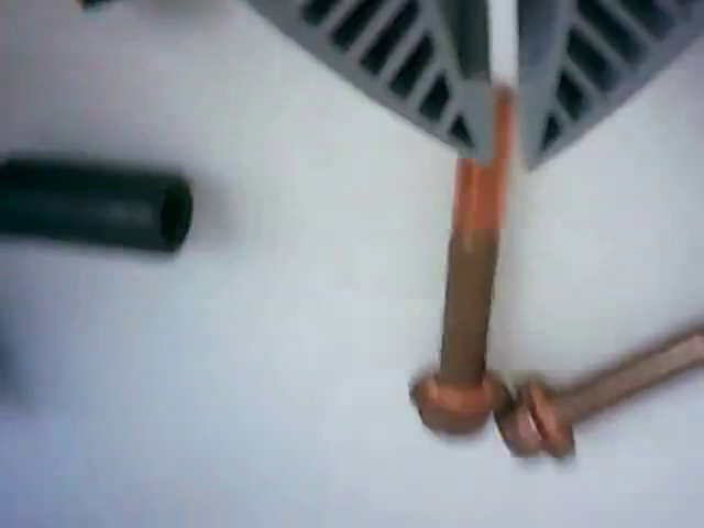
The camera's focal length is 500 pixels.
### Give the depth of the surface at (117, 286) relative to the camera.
8.2 in

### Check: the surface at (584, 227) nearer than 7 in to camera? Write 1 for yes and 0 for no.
0

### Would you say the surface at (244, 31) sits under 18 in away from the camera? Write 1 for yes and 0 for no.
1

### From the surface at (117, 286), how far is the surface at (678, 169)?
9.7 in

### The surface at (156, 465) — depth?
7.5 in

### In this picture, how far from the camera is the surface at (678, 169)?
8.6 in

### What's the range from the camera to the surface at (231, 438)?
7.8 in

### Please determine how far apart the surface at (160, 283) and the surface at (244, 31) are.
4.9 in

